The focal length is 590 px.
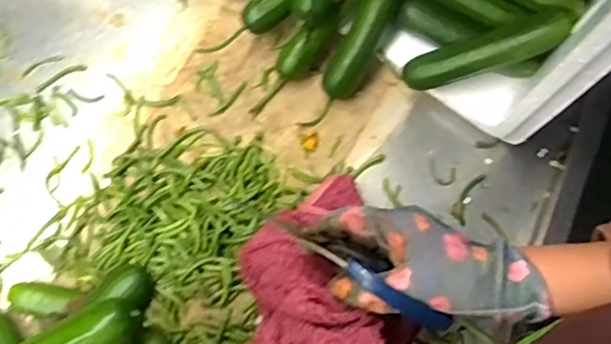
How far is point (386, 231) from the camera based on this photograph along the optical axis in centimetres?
39.6

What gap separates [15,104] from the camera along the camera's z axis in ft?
1.766

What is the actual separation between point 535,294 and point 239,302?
23.0cm

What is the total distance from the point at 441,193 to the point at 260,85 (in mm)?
190

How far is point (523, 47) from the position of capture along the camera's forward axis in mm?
457

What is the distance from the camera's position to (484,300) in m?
0.385

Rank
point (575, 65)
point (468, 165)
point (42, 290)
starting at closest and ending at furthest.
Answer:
point (575, 65), point (42, 290), point (468, 165)

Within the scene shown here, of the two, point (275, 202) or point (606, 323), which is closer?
point (606, 323)

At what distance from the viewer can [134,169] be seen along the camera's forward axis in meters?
0.520

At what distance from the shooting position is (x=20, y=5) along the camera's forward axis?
0.564 m

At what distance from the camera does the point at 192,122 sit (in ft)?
1.771

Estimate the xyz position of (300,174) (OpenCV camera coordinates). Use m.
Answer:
(-0.006, 0.001, 0.526)

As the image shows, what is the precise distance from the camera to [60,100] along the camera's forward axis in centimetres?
54.0

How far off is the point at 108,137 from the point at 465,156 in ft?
1.067

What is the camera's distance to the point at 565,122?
20.82 inches

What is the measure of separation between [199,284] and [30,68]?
271 mm

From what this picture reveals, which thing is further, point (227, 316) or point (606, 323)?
point (227, 316)

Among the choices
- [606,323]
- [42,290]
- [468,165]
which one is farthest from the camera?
[468,165]

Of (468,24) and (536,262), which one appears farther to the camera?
(468,24)

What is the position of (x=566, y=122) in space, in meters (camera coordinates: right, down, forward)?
(0.226, -0.045, 0.528)

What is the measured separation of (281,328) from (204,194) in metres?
0.135

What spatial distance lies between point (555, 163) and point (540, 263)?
0.557 ft

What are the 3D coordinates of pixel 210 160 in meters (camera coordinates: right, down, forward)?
(-0.087, -0.011, 0.526)
